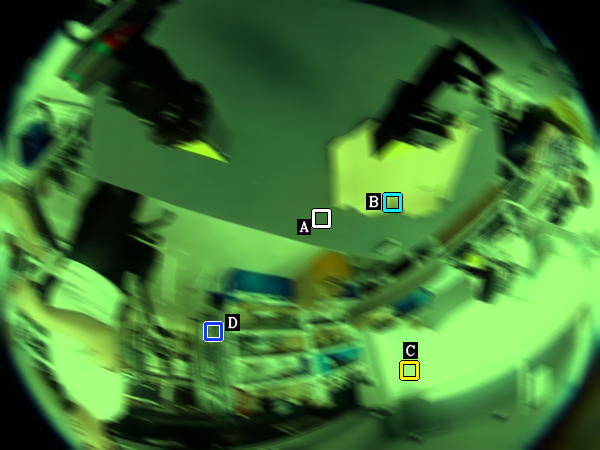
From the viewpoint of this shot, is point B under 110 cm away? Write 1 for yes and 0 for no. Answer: 1
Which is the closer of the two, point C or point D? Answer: point D
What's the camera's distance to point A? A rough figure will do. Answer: 52 cm
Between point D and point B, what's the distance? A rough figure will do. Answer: 233 cm
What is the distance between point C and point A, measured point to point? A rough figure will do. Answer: 375 cm
